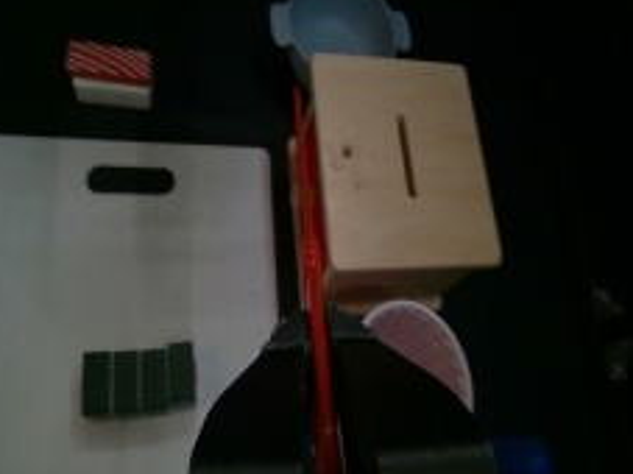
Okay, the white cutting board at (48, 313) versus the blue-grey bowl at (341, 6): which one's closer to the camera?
white cutting board
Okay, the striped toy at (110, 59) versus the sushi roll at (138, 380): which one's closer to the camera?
sushi roll
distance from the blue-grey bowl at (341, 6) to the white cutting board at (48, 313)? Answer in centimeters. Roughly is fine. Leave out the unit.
38
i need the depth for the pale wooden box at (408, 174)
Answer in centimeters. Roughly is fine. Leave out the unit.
37
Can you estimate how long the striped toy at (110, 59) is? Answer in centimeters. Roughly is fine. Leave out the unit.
7
